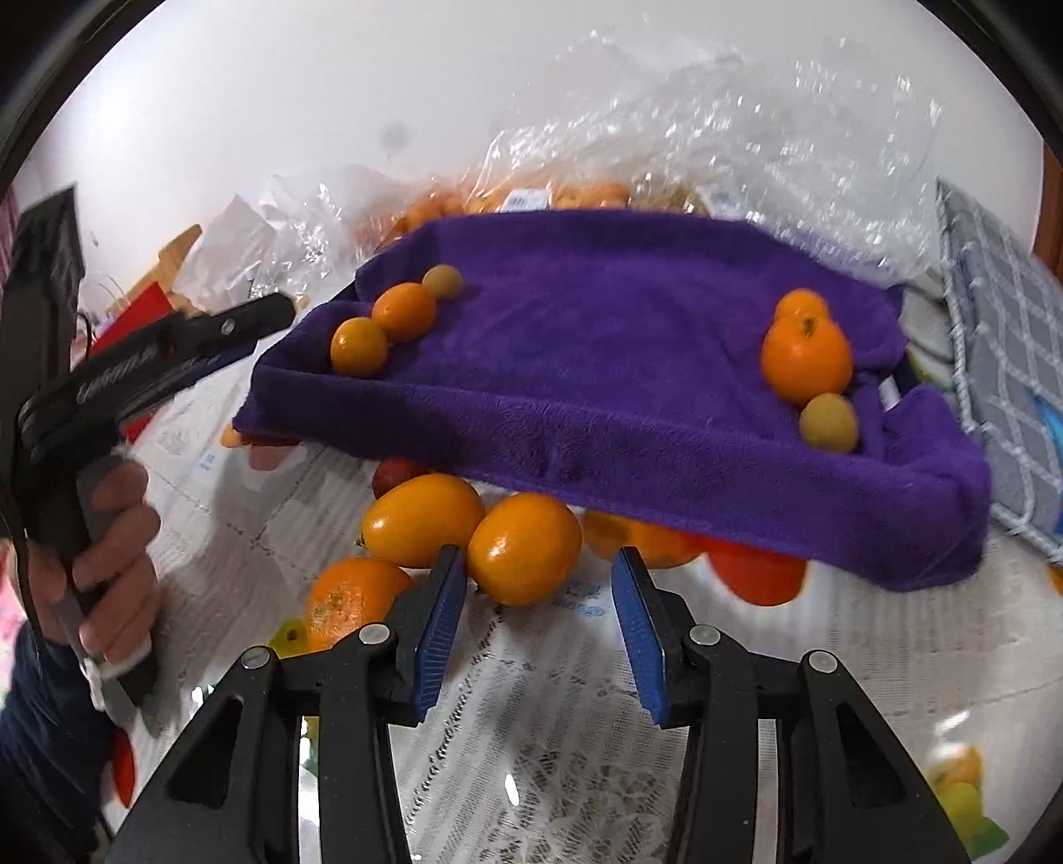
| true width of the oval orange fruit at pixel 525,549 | 30 mm |
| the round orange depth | 102 mm |
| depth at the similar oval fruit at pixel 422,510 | 122 mm |
